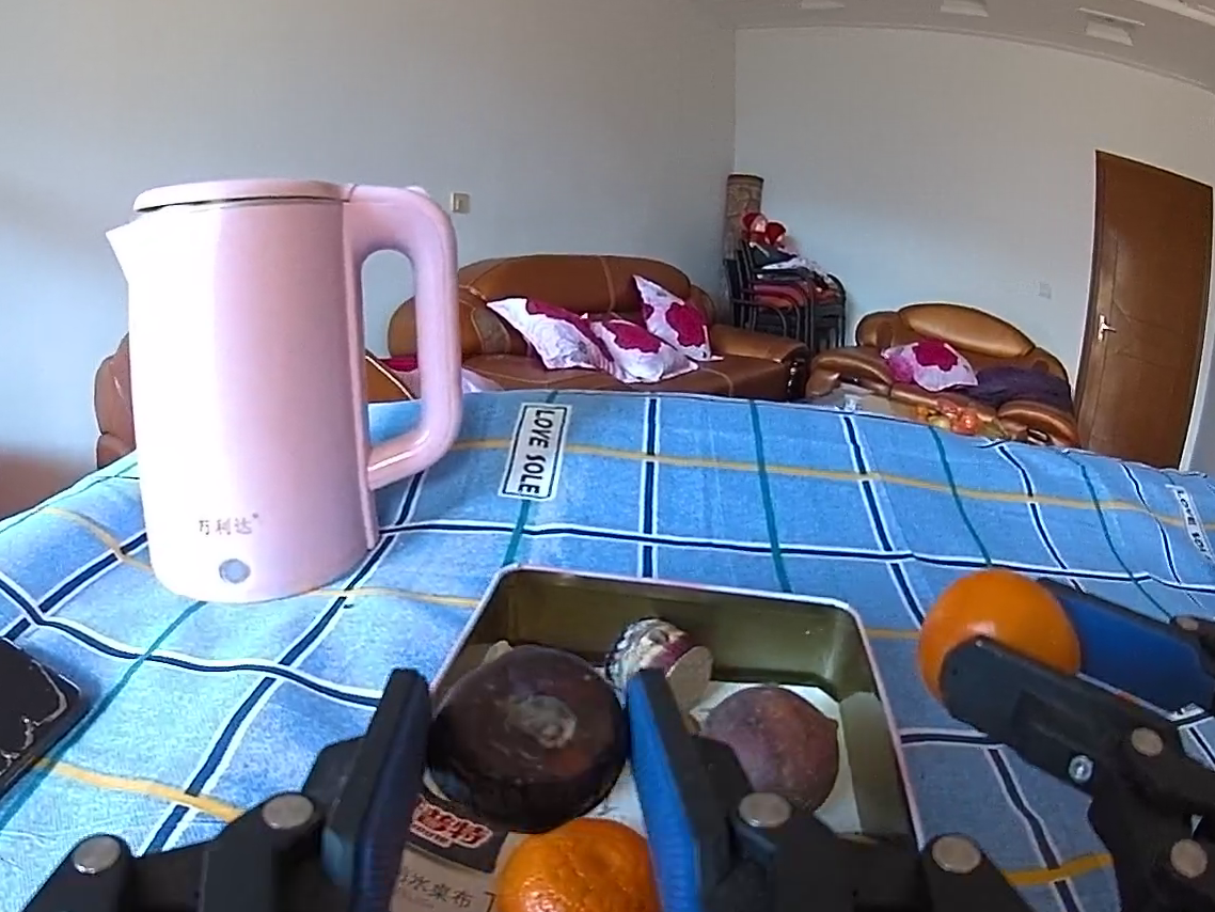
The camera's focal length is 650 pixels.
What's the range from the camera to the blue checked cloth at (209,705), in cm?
Approx. 23.5 cm
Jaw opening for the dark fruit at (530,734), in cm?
Approx. 3.4 cm
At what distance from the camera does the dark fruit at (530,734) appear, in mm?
Approx. 110 mm
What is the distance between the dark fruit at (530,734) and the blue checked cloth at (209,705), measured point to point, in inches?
Approx. 7.2 in
